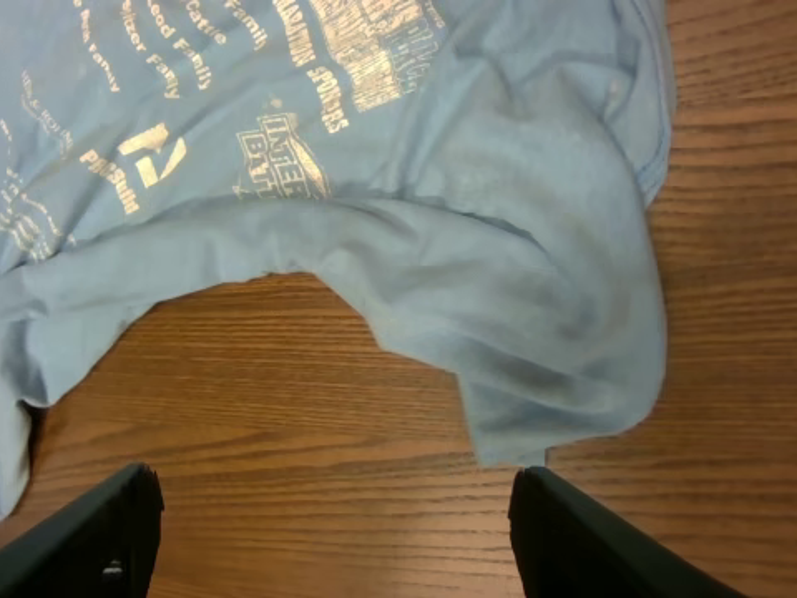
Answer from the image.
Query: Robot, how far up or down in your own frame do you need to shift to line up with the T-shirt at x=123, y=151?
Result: up by 11 mm
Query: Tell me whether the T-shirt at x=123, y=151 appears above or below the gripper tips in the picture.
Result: above
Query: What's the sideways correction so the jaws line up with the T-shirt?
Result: left by 142 mm
